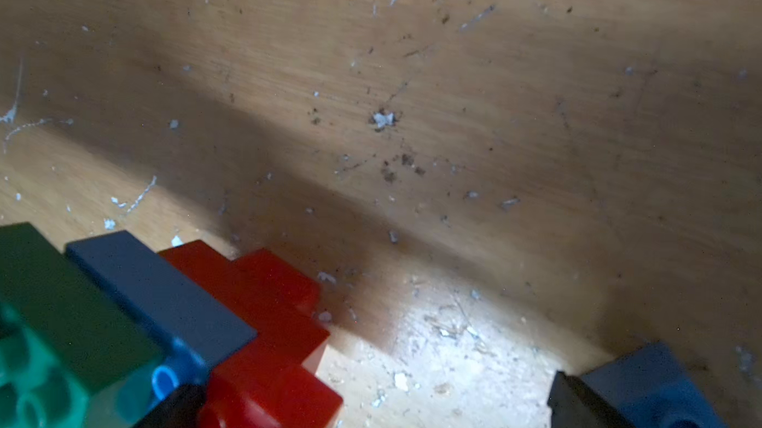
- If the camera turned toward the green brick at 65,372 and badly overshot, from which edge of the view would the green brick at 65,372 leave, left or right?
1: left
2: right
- 2
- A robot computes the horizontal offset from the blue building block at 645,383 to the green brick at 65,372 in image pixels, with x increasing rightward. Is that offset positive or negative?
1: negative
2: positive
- 1
